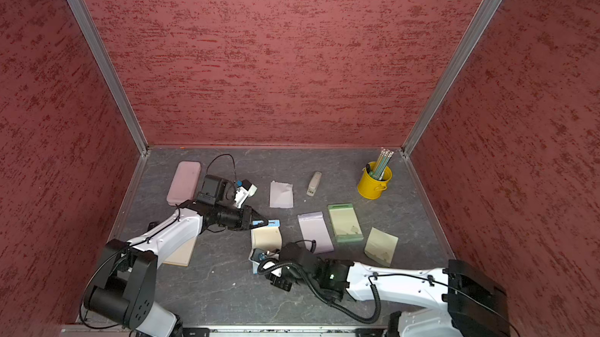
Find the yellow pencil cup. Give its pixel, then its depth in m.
(369, 187), 1.018 m
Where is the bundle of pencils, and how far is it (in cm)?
(384, 155), 97.9 cm
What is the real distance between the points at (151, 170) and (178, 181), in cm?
15.6
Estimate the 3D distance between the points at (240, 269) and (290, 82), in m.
0.675
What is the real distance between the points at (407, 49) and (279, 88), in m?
0.446
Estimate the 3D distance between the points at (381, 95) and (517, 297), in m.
0.742
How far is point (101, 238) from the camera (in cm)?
96.7
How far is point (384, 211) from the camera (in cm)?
104.1
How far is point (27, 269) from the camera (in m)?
0.658
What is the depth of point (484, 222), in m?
0.835
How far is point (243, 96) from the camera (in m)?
1.055
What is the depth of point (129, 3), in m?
0.812
